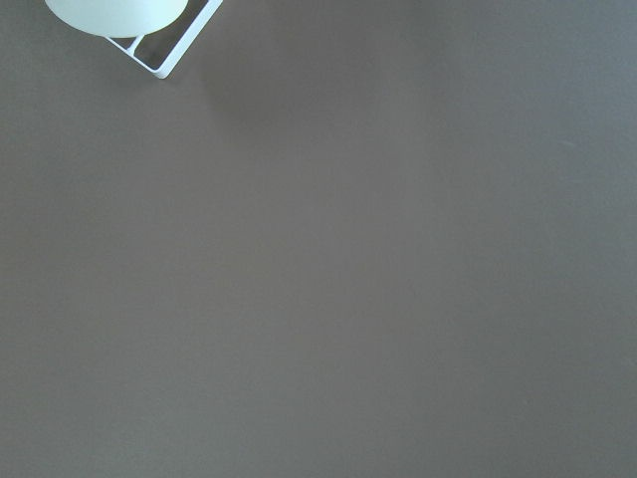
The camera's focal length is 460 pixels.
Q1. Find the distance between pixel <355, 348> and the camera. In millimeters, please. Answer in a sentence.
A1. It's roughly 322 millimetres from the lens.

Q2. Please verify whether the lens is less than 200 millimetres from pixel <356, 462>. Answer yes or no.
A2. No

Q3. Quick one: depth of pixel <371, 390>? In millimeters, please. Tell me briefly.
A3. 323 millimetres from the camera.

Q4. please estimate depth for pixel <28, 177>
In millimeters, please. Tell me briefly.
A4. Depth: 315 millimetres.

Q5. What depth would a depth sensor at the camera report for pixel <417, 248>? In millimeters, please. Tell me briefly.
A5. About 322 millimetres from the camera.

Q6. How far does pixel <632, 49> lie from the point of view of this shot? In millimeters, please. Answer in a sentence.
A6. The depth is 320 millimetres.

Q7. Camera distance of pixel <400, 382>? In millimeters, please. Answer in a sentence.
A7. The depth is 324 millimetres.

